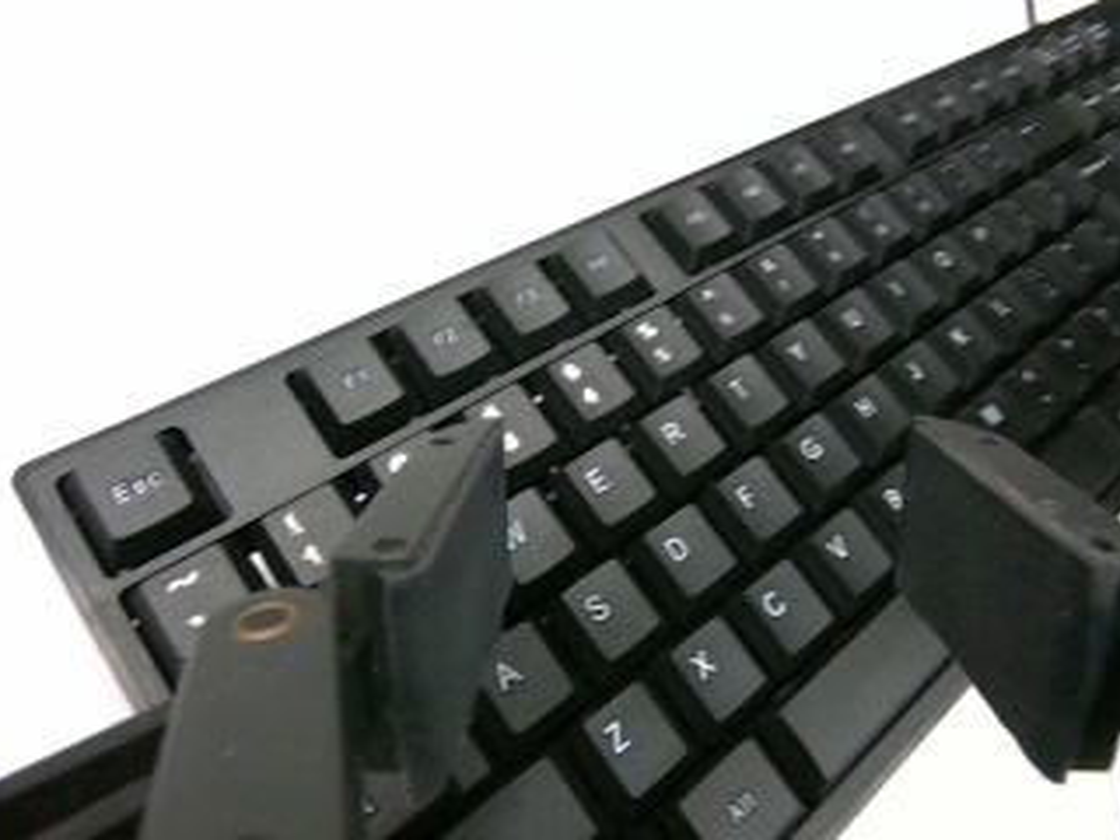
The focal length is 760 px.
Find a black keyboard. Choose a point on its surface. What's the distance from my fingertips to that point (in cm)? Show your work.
Where the fingertips would meet: pixel (708, 470), depth ≈ 11.4 cm
Black keyboard: pixel (908, 267), depth ≈ 19.0 cm
Forward = object depth − fingertip depth = 19.0 − 11.4 = 7.6 cm
Right of the fingertips ≈ 5.7 cm
Down from the fingertips ≈ -4.6 cm
Distance = √(forward² + right² + down²) = √(7.6² + 5.7² + (-4.6)²) = 10.6 cm
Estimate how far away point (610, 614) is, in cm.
13.2
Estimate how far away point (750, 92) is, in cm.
24.2
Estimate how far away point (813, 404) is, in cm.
16.8
